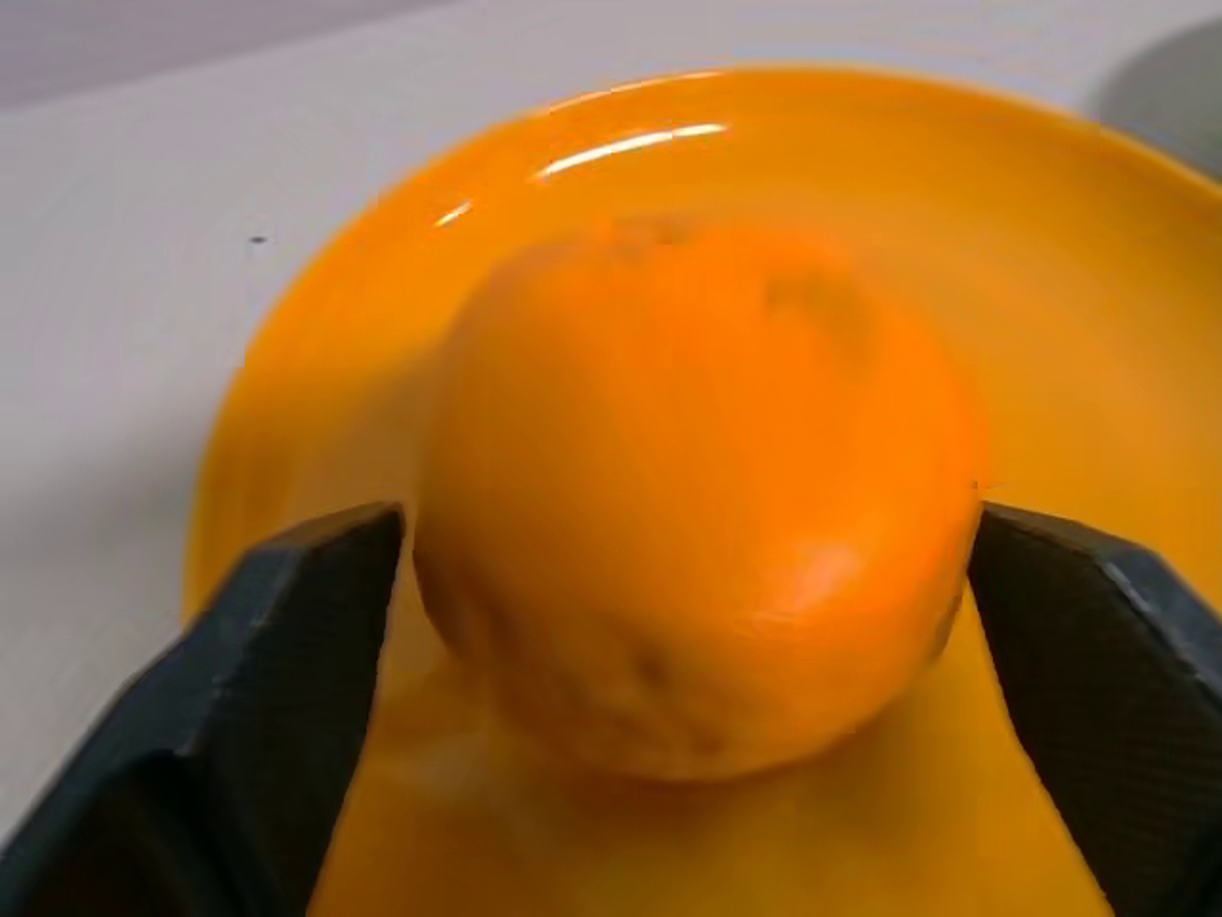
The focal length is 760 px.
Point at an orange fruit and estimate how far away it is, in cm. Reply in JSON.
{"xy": [697, 497], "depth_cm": 7.2}
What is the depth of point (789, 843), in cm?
8.5
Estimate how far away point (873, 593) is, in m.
0.072
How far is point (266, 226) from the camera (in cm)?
19.7
